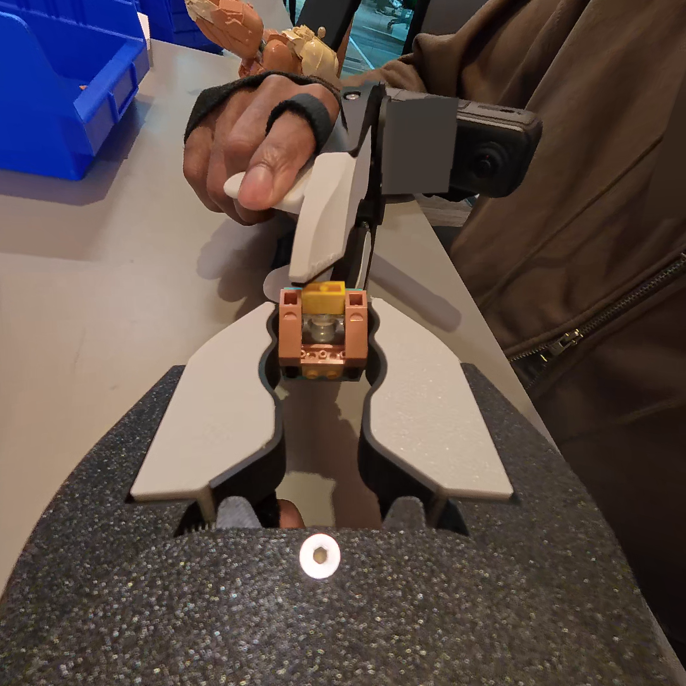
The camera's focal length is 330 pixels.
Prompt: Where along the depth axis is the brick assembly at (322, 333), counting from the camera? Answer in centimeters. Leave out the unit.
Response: 12.6

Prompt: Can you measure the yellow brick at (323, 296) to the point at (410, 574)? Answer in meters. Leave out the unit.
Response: 0.089

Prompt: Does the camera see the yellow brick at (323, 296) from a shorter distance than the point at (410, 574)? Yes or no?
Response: no

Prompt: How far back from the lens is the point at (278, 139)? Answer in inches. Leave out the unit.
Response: 4.9

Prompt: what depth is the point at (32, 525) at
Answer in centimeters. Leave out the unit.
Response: 13.1

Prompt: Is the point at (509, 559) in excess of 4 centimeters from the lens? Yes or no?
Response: yes

